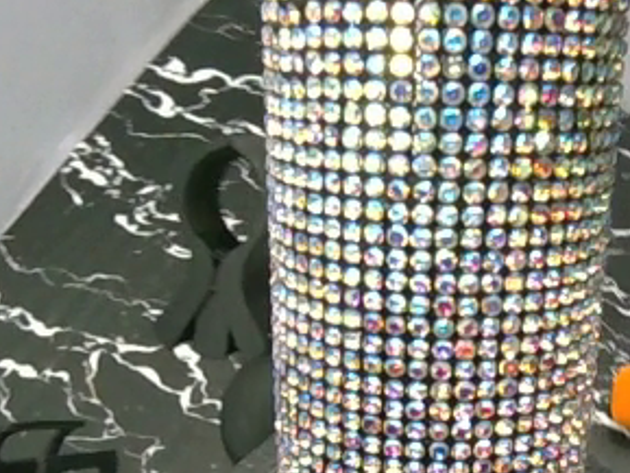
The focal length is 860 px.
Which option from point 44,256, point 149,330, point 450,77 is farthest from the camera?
point 44,256

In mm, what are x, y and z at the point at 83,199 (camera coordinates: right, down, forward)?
(-179, -27, 712)

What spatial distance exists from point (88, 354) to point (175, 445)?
9.9 cm

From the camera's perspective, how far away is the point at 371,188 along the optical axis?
0.09 metres

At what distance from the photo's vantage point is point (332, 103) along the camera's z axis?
0.09 metres

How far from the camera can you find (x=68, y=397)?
609mm

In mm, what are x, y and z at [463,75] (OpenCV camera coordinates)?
(15, -16, 85)

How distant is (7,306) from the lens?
0.66 meters

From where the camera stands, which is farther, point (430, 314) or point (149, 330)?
point (149, 330)

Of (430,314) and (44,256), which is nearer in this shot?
(430,314)

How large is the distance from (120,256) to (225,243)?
0.30 meters

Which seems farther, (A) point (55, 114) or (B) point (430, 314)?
(A) point (55, 114)

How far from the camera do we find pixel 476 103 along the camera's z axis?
86mm

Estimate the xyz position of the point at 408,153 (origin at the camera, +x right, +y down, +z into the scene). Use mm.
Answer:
(10, -8, 88)

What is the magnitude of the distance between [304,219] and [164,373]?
535 millimetres

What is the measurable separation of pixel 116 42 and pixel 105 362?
0.28m

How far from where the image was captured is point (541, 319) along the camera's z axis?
92 mm

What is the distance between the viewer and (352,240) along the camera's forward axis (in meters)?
0.09

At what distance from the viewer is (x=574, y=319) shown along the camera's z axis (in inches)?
3.73

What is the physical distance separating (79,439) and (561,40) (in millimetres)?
558

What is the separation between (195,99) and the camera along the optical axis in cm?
76.5

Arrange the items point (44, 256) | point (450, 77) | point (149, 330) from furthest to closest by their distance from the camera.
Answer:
point (44, 256) > point (149, 330) > point (450, 77)
